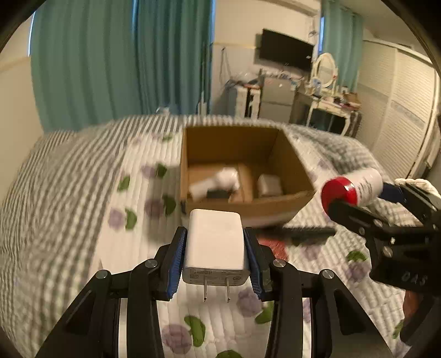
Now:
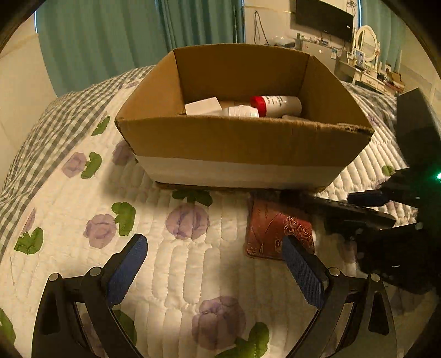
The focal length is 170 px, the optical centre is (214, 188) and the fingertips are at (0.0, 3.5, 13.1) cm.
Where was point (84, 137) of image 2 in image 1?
[111, 192]
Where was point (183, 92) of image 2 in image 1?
[188, 159]
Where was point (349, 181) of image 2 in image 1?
[305, 213]
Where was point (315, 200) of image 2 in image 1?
[284, 230]
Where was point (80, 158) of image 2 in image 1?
[119, 214]
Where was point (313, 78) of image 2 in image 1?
[279, 148]
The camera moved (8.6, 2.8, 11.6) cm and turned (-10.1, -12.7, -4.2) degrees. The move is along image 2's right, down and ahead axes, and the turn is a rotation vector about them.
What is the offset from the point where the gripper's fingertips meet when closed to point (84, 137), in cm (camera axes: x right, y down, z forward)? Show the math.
Match in image 1: (111, 192)
Lens distortion: too large to triangulate
Estimated depth ≈ 21.5 cm
Right of the camera ≈ -21.9 cm
Down from the camera ≈ -8.7 cm
Offset = (right, down, depth) - fingertips = (-21.9, -8.7, 21.5) - (0.0, 3.5, 13.1) = (-21.9, -12.2, 8.4) cm
Would the fingertips close on that exact spot? no
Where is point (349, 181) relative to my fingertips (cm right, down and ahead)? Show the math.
Match in image 1: (305, 213)
Lens distortion: too large to triangulate
Estimated depth ≈ 17.6 cm
Right of the camera ≈ 18.4 cm
Down from the camera ≈ -1.0 cm
Offset = (right, down, depth) - fingertips = (18.4, -1.0, 17.6) - (0.0, 3.5, 13.1) = (18.4, -4.5, 4.5) cm
Would the fingertips close on that exact spot? no
